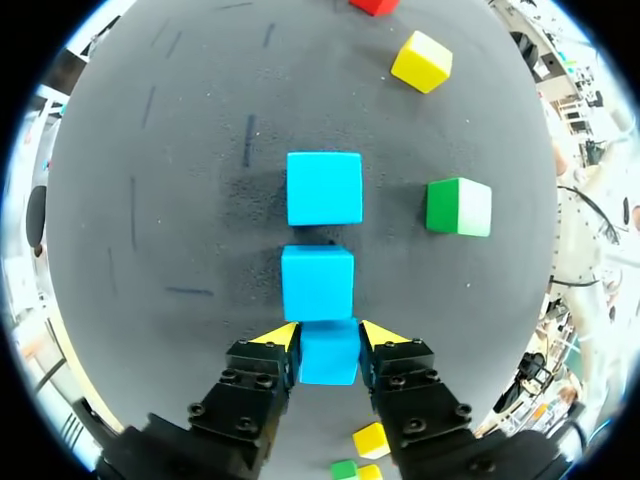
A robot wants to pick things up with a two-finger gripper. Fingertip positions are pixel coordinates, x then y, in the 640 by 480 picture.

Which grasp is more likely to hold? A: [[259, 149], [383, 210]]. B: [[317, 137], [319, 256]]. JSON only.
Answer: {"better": "A", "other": "blocked"}

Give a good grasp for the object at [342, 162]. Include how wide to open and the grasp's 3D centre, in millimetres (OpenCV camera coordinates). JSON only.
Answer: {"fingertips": [[265, 194], [367, 193]], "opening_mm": 52, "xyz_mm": [-6, -26, 102]}

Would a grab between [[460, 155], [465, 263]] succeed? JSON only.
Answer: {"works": true}

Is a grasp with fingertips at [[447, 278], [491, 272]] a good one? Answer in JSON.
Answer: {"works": false, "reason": "misses"}

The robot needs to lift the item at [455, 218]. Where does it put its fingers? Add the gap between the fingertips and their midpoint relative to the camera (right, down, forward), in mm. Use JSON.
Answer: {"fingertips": [[453, 267], [456, 153]], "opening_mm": 76, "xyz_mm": [83, -22, 117]}

